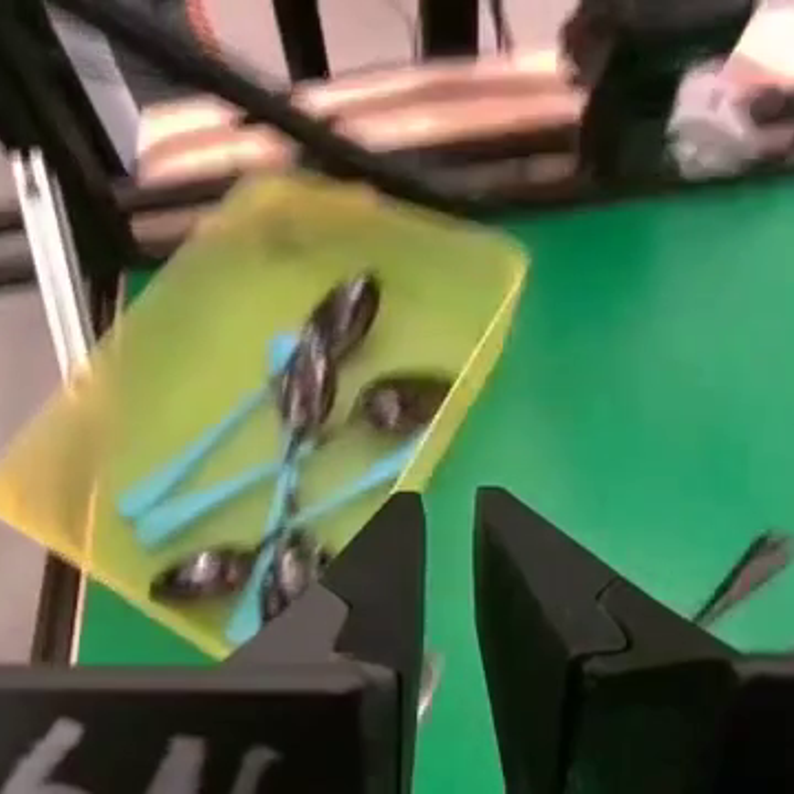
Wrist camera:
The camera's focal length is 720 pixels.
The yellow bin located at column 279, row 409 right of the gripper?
Nope
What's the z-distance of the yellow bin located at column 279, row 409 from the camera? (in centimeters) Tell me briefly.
Roughly 41.6 centimeters.
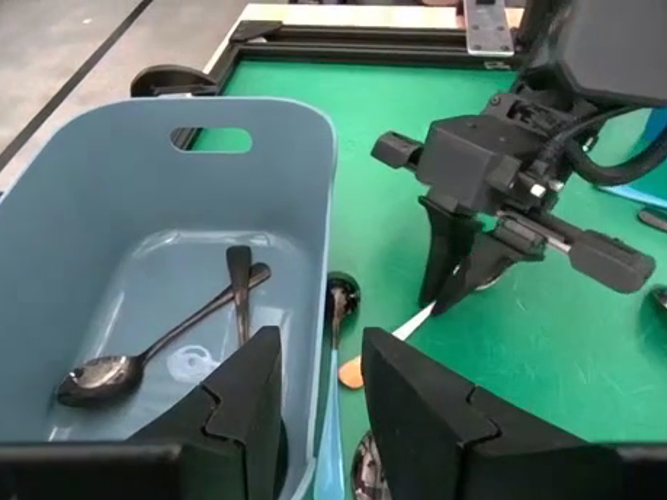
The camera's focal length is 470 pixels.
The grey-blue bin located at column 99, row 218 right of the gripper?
Nope
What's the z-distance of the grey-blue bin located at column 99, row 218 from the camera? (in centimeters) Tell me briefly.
Roughly 34.5 centimeters.
